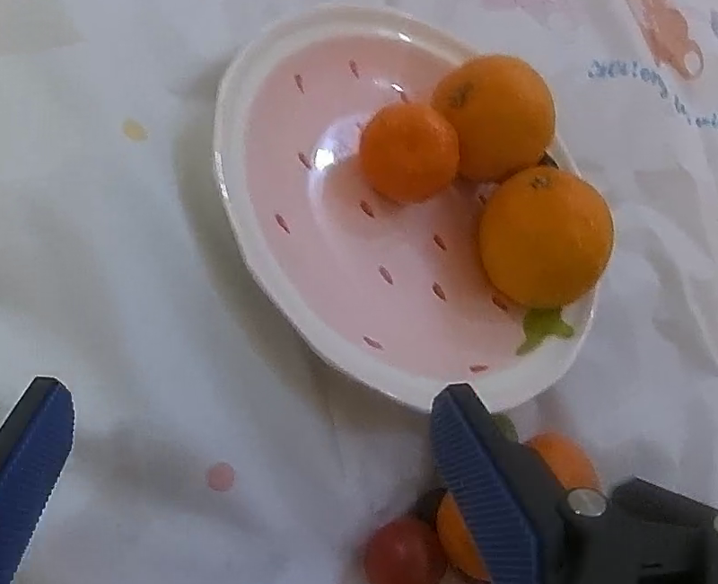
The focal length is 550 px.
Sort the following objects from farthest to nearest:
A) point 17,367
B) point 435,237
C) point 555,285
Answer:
1. point 435,237
2. point 555,285
3. point 17,367

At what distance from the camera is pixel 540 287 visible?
22.9 cm

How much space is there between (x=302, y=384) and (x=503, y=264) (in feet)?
0.33

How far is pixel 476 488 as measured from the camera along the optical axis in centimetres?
9.6

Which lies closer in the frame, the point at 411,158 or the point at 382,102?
the point at 411,158

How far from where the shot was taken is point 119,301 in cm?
16.9

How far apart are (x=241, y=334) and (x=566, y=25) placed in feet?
1.02

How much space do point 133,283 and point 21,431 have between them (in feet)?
0.31

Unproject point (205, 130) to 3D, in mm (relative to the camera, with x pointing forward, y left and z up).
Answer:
(205, 59, 63)

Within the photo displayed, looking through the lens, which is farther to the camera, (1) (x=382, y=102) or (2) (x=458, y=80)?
(1) (x=382, y=102)

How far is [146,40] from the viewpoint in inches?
8.07

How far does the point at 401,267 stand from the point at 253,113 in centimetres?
9.0

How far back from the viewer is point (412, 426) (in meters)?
0.22

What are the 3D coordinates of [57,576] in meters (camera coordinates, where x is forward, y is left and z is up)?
(0.138, 0.088, -0.092)

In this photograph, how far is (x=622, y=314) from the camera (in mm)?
277

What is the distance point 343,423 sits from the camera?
205 mm

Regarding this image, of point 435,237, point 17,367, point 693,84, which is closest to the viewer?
point 17,367

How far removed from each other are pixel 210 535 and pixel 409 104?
18.5cm

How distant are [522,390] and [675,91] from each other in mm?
310

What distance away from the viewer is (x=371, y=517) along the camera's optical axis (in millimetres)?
199

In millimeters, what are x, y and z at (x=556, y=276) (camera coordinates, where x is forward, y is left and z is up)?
(225, -85, 5)

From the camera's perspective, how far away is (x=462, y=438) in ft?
0.34

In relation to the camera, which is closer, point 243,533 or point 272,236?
point 243,533
